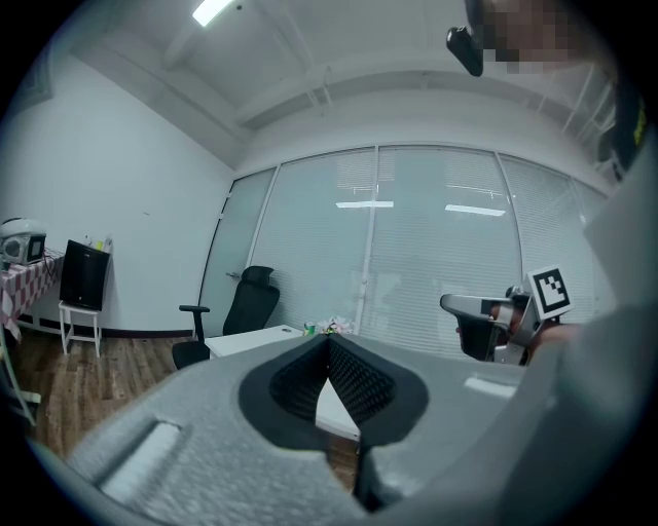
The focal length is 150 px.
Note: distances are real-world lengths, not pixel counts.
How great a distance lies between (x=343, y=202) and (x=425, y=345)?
1179 mm

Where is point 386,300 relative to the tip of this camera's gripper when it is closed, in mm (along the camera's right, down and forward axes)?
(362, 206, 836)

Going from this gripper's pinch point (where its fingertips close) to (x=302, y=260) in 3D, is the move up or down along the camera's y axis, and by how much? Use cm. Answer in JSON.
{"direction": "up", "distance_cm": 5.1}

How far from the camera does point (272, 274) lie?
1.32 m

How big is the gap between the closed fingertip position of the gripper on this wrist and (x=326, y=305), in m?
1.02

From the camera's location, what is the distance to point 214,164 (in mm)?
1698

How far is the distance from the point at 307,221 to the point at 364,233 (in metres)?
0.50

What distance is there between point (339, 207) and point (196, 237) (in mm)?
1875

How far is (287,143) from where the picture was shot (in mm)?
1712

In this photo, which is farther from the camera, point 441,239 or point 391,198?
point 391,198

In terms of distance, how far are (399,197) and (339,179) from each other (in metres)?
0.55

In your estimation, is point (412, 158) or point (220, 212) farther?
point (220, 212)

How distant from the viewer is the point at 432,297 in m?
0.85

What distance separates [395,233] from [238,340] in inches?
44.64

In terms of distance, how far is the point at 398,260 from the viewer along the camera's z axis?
97.3cm

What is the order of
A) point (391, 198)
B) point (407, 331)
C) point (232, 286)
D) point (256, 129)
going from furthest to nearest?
1. point (256, 129)
2. point (232, 286)
3. point (391, 198)
4. point (407, 331)

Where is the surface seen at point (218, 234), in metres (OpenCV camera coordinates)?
(-1.492, -0.346, 1.843)

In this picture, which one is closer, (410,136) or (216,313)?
(410,136)

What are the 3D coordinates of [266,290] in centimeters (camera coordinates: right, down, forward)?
(-47.9, 23.5, 115.1)

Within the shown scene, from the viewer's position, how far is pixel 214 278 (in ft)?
5.48

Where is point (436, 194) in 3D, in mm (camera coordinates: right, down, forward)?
(795, -484, 961)

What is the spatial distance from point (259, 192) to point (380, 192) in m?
1.36

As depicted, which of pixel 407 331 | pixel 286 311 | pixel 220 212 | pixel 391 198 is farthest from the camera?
pixel 220 212

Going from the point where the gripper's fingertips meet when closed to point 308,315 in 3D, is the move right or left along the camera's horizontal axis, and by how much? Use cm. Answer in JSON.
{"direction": "left", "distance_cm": 15.3}

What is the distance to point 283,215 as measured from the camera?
1.43 m

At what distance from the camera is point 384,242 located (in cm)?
103.3

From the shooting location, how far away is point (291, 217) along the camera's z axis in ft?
4.55
